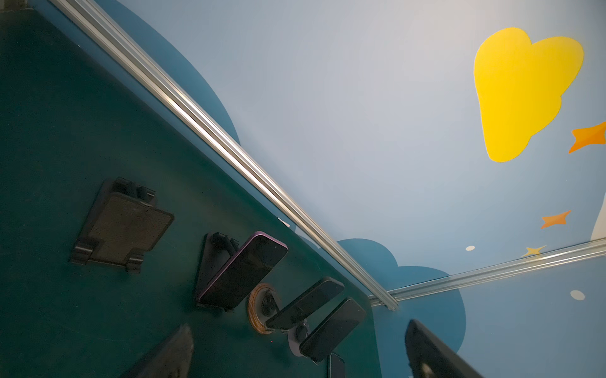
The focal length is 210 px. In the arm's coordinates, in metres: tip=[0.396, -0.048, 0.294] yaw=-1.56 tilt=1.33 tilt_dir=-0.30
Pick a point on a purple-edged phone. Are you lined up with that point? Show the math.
Purple-edged phone: pixel (262, 252)
Going straight down, the gripper lands: below the image
Gap right in the image ≈ 0.103 m
Gap up in the image ≈ 0.140 m
Image right, in the arm's axes = (cos(yaw), sin(yaw)) = (cos(-1.56), sin(-1.56)) = (0.011, -1.000)
Image up, in the arm's axes = (-sin(yaw), cos(yaw)) = (1.000, 0.011)
Move = gap right × image right + gap up × image up = 0.103 × (0.011, -1.000) + 0.140 × (1.000, 0.011) = (0.141, -0.101) m
Target = tip + move = (0.396, -0.048) + (0.141, -0.101) = (0.537, -0.149) m
Length of the move = √(0.141² + (-0.101)²) = 0.173 m
Lined up (within 0.02 m)? 0.173 ≥ 0.02, so no
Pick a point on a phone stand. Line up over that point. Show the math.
Phone stand: pixel (125, 227)
Going straight down, the gripper lands: below the image
Gap right in the image ≈ -0.053 m
Gap up in the image ≈ 0.124 m
Image right, in the arm's axes = (cos(yaw), sin(yaw)) = (cos(-1.56), sin(-1.56)) = (0.011, -1.000)
Image up, in the arm's axes = (-sin(yaw), cos(yaw)) = (1.000, 0.011)
Move = gap right × image right + gap up × image up = -0.053 × (0.011, -1.000) + 0.124 × (1.000, 0.011) = (0.123, 0.054) m
Target = tip + move = (0.396, -0.048) + (0.123, 0.054) = (0.519, 0.006) m
Length of the move = √(0.123² + 0.054²) = 0.134 m
Lined up to begin with (within 0.02 m)? 0.134 ≥ 0.02, so no
